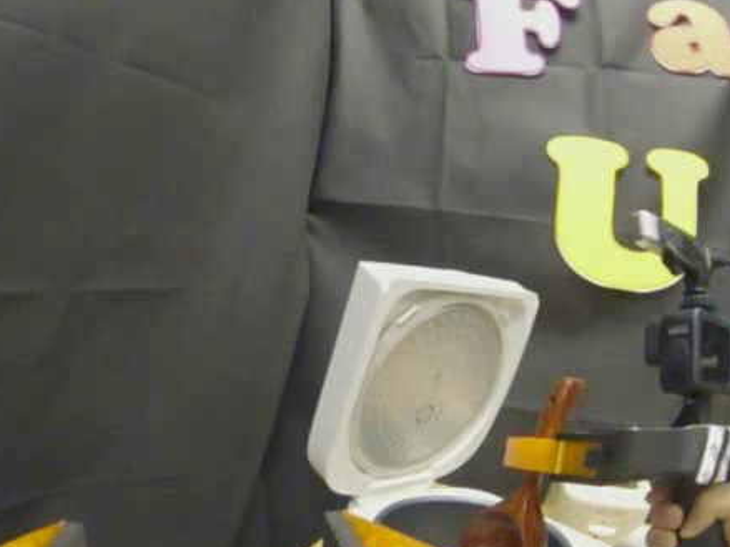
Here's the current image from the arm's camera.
Query: From where this photo was taken, how far away is the spot at pixel x=406, y=100? I need it in cm.
Result: 113.0 cm
Query: Can you measure the spot at pixel x=471, y=316 to the spot at pixel x=599, y=120? I need it in cm.
Result: 76.8 cm
Query: How far off is the spot at pixel x=340, y=218 from whoever took this picture? I need it in cm.
Result: 112.1 cm
